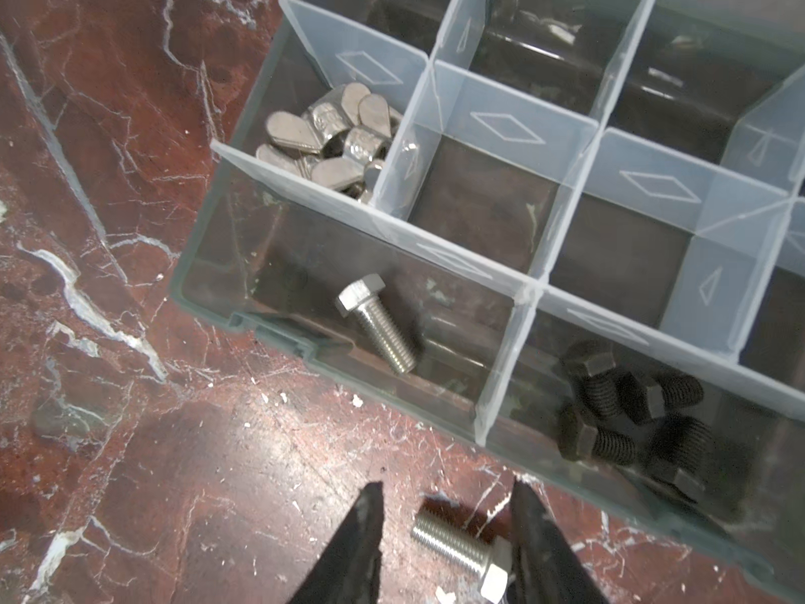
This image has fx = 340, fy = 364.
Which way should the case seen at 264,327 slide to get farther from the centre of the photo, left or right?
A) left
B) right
A
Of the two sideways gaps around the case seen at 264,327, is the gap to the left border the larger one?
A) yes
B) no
B
